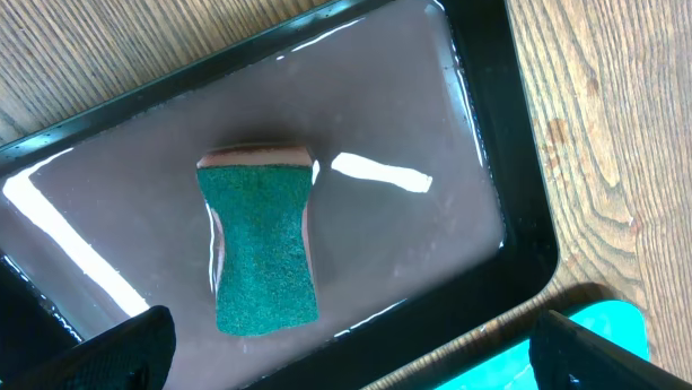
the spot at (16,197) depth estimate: 17.4 cm
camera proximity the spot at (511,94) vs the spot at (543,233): the spot at (511,94)
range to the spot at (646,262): 28.6 cm
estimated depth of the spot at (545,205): 19.7 cm
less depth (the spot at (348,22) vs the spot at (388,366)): the spot at (348,22)
